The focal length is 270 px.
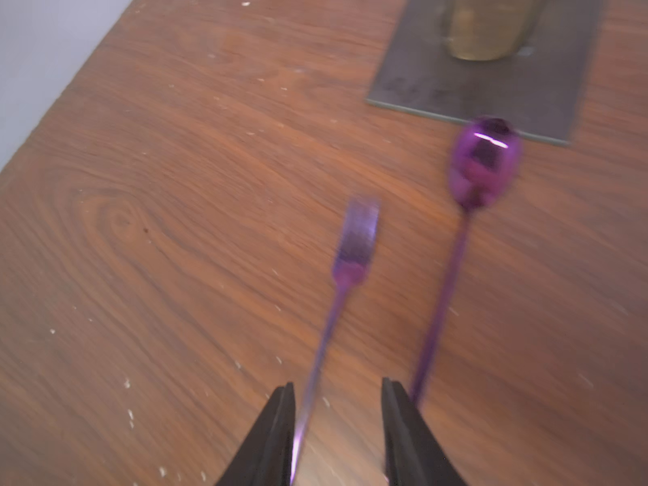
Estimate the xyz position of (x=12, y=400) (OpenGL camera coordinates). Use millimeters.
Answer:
(-259, -122, -230)

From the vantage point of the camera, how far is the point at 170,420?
189 millimetres

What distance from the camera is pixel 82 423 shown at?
8.15 inches

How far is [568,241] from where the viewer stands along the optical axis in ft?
0.512

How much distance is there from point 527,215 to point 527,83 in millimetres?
92

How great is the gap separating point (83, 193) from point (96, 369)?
16.7 centimetres

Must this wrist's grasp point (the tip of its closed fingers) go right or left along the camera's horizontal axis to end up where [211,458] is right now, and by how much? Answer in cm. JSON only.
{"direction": "left", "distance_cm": 7.4}

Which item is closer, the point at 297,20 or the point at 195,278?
the point at 195,278

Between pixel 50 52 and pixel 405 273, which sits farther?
pixel 50 52

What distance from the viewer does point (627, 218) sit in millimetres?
152

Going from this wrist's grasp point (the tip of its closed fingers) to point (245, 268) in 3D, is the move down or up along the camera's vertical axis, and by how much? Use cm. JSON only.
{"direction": "up", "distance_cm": 3.3}

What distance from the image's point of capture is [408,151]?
196 millimetres

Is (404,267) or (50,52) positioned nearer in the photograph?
(404,267)

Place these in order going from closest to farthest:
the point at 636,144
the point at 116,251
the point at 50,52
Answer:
the point at 636,144, the point at 116,251, the point at 50,52

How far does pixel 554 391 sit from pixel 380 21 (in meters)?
0.282

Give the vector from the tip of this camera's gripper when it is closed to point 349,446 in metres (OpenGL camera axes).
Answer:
(0.013, -0.057, -0.060)

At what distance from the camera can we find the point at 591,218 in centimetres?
15.6

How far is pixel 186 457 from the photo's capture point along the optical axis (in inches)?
7.10

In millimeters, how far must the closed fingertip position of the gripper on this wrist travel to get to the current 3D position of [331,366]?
77

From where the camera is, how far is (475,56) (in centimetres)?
19.7

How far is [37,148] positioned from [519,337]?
50.0 centimetres

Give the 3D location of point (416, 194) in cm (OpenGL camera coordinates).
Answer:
(6.4, 3.1, -18.6)

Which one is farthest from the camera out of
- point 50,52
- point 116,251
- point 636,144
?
point 50,52

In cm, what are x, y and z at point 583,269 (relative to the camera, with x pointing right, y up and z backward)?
(14.6, -1.4, -15.0)

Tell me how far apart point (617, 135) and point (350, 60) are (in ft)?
0.631

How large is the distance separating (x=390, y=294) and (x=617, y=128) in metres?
0.170

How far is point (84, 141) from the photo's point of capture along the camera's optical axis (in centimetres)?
30.3
